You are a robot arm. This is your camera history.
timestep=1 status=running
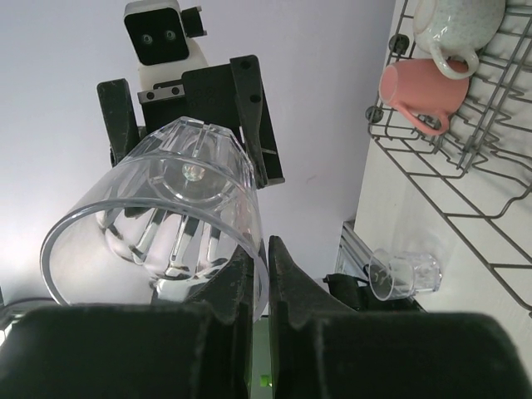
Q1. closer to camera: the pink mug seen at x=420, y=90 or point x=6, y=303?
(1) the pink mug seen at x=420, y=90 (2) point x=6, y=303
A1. (1) the pink mug seen at x=420, y=90

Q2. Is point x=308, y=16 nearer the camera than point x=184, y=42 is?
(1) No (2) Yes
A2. (1) No

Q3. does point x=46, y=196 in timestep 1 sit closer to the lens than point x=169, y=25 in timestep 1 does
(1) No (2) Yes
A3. (1) No

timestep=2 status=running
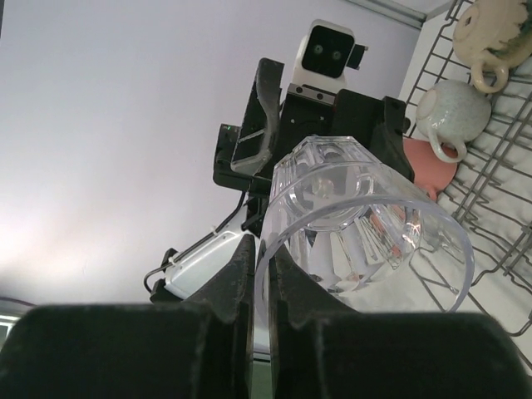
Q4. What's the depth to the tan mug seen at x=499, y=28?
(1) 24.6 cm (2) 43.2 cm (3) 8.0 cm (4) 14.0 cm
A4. (2) 43.2 cm

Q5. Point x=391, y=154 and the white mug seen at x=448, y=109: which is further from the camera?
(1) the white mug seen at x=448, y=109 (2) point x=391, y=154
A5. (1) the white mug seen at x=448, y=109

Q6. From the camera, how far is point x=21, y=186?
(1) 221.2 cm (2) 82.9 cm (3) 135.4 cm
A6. (2) 82.9 cm

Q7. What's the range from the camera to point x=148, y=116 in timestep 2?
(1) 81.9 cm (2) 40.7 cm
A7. (1) 81.9 cm

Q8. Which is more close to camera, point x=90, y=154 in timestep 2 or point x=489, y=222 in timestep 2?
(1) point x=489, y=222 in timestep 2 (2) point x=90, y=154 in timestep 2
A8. (1) point x=489, y=222 in timestep 2

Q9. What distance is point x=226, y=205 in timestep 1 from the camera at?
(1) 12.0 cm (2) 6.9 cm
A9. (1) 12.0 cm

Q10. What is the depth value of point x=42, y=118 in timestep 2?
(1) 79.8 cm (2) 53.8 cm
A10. (1) 79.8 cm

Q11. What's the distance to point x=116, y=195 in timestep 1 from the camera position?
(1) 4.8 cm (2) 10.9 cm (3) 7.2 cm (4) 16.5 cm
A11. (2) 10.9 cm

